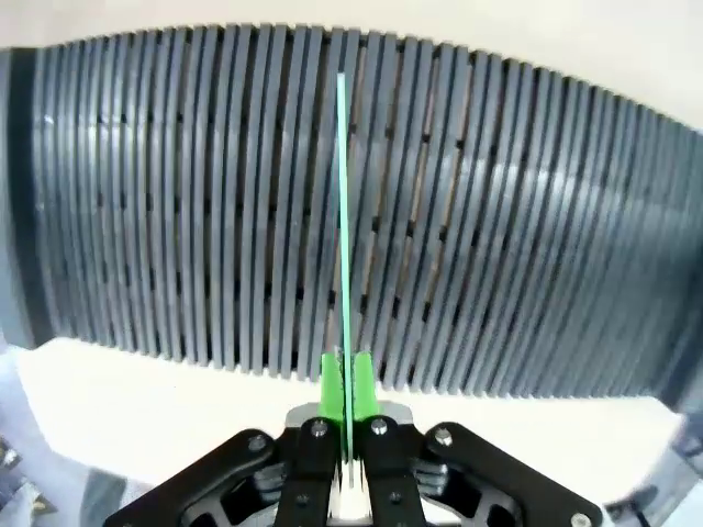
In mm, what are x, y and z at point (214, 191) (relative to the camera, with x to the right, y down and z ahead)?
(-63, -36, 174)

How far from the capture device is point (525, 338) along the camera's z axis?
0.650 feet

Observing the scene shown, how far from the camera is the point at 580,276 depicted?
18.5cm

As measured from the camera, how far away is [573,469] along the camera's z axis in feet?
0.861

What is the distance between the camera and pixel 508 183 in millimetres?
170

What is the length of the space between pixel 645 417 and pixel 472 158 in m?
0.273

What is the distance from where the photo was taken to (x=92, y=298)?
0.194 metres

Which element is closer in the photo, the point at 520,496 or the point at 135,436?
the point at 520,496

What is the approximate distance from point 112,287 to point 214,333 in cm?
6.4

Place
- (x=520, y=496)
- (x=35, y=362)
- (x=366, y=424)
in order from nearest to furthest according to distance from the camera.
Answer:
1. (x=520, y=496)
2. (x=366, y=424)
3. (x=35, y=362)

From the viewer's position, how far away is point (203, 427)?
0.242 metres

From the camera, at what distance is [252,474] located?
0.091 meters

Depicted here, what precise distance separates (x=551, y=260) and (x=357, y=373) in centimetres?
11.7

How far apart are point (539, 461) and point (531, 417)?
55 millimetres

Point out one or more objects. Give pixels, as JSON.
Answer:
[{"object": "PCB", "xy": [343, 210]}]

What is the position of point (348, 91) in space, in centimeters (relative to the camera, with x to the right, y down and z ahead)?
(-0.1, -7.5, 15.8)

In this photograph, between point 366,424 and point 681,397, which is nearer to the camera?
point 366,424

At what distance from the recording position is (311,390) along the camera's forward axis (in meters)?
0.235
